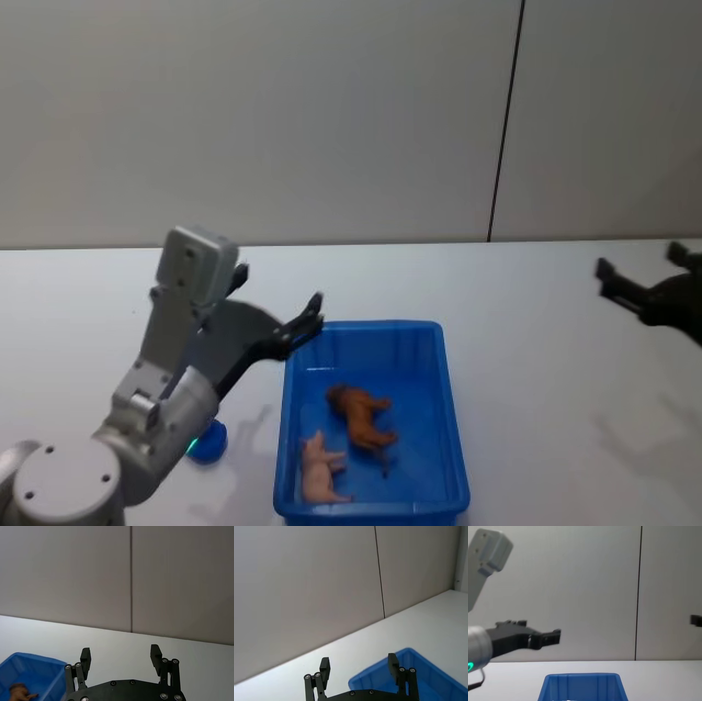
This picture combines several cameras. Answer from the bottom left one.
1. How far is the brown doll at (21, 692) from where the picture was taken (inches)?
Maybe 13.6 inches.
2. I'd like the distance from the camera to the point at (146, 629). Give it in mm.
About 555 millimetres from the camera.
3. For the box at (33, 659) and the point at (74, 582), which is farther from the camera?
The farther one is the point at (74, 582).
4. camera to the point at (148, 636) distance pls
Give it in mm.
That's 550 millimetres.
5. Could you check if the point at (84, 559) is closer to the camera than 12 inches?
nope
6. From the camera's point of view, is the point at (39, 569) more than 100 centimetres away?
nope
